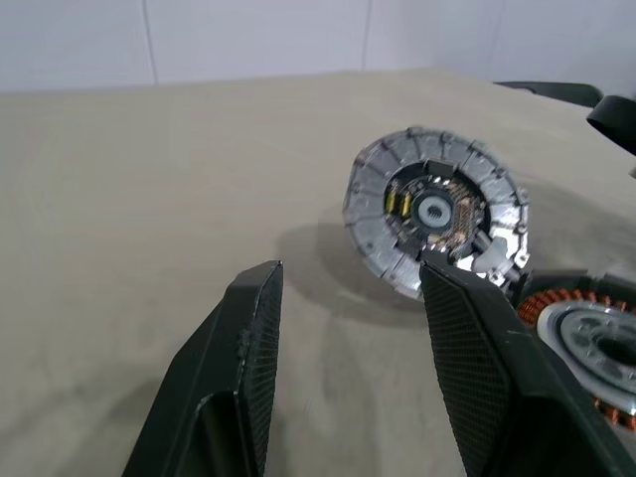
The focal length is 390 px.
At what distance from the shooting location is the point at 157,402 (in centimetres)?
6.1

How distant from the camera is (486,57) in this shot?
2.797ft

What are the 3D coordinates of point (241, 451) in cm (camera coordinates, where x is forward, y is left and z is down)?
(6.5, 1.2, 3.5)

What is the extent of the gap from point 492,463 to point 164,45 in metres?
0.58

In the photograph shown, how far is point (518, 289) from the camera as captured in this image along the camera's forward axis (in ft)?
0.55

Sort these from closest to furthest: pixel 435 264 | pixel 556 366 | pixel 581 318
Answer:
pixel 556 366 → pixel 435 264 → pixel 581 318

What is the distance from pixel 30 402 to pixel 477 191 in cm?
20.5

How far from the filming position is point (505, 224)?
176mm

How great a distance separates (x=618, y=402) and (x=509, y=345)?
0.324 feet

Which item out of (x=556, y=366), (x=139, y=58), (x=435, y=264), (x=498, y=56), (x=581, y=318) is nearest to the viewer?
(x=556, y=366)

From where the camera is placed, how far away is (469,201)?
0.18m

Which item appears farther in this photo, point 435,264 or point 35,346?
point 35,346

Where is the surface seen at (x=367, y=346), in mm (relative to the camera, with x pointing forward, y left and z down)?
(178, -23, 48)

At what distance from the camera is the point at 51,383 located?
0.15 meters

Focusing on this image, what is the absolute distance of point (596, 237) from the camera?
268mm

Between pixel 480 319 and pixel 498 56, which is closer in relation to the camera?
pixel 480 319

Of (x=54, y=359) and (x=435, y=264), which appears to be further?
(x=54, y=359)

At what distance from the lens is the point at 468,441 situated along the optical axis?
74mm

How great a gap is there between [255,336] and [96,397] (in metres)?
0.12

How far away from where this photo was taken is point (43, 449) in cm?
13.2

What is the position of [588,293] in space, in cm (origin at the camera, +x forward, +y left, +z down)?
(16.8, -11.8, 2.3)

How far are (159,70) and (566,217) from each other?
512 millimetres

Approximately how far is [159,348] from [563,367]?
0.508 feet
